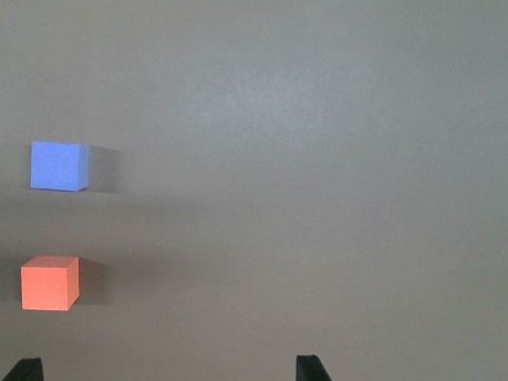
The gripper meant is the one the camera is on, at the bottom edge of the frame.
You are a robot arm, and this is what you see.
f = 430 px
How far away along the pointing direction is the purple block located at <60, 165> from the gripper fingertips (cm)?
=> 39.6 cm more.
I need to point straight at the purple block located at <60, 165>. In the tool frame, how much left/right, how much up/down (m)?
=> To line the gripper up with the purple block located at <60, 165> in its own frame, it should move 0.162 m left and 0.069 m up.
